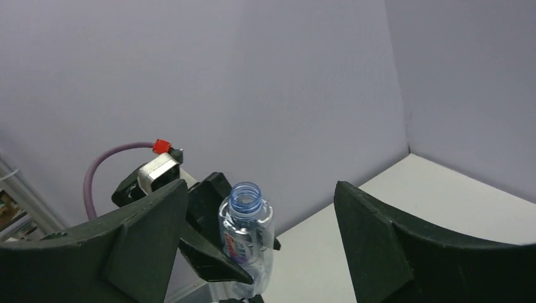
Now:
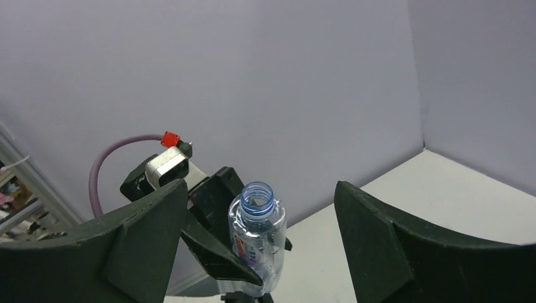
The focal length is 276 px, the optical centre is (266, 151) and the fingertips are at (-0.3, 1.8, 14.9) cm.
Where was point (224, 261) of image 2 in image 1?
[215, 262]
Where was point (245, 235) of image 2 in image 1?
[235, 232]
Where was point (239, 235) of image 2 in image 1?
[229, 232]
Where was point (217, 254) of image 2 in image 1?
[209, 255]
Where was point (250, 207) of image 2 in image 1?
[239, 205]
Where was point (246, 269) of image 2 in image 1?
[237, 268]
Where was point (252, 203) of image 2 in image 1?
[241, 202]
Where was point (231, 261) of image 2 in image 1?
[222, 261]
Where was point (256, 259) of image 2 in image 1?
[246, 257]
